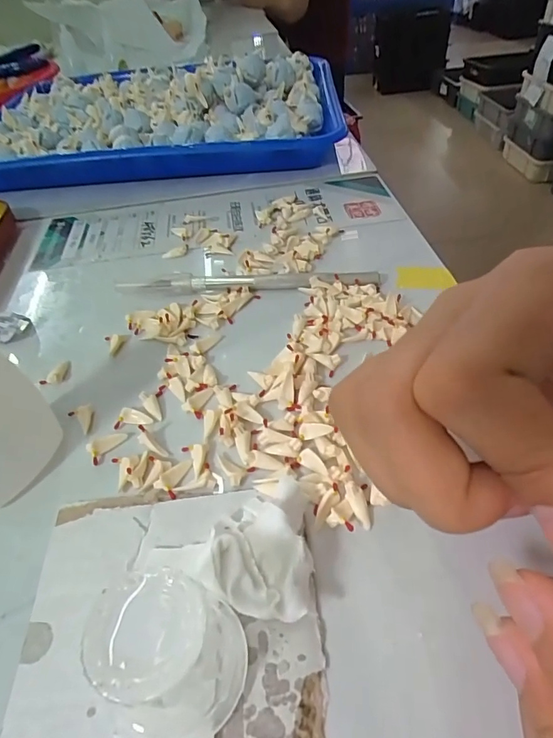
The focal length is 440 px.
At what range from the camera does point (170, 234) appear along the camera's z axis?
0.987 ft

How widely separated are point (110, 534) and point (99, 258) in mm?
195

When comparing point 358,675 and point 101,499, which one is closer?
point 358,675

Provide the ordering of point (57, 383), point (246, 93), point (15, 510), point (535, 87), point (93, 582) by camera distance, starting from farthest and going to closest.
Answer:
point (535, 87)
point (246, 93)
point (57, 383)
point (15, 510)
point (93, 582)

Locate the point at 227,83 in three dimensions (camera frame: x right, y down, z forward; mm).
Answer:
(-41, -240, 367)

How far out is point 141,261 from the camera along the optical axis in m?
0.282

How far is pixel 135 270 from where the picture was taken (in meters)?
0.273

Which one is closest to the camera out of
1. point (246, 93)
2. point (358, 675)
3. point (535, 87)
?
point (358, 675)

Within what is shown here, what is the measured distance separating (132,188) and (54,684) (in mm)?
335

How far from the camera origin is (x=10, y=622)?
0.456 ft

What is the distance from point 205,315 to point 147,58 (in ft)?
2.188

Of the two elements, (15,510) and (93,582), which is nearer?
(93,582)

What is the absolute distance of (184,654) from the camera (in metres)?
0.095

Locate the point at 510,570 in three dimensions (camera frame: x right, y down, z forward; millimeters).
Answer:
(48, 41, 89)

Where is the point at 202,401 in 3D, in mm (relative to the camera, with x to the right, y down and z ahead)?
(-33, 14, 194)

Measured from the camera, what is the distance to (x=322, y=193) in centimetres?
32.7

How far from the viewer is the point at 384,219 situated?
293mm

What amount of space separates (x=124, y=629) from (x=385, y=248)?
24.3 cm

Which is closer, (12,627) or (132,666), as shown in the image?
(132,666)

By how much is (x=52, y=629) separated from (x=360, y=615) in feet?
0.311

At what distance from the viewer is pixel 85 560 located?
149 millimetres

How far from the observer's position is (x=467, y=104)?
2301 mm

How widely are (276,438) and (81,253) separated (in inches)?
8.07
